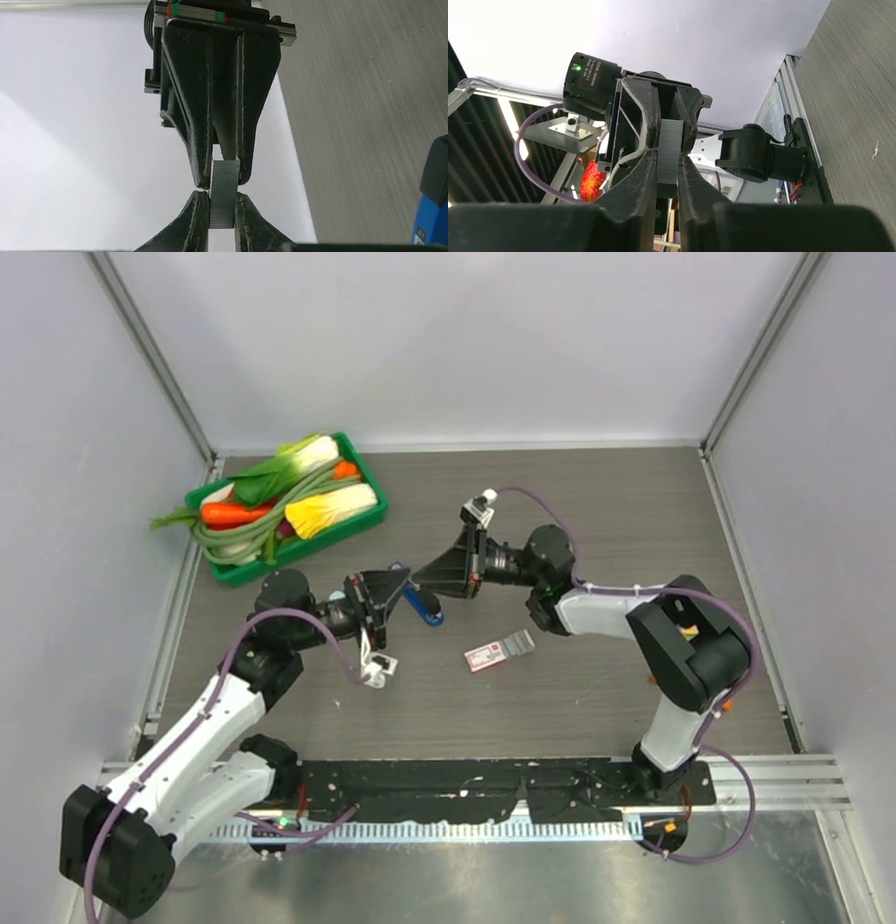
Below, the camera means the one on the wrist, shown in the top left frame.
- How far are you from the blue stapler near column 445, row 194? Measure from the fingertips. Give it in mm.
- 206 millimeters, roughly.
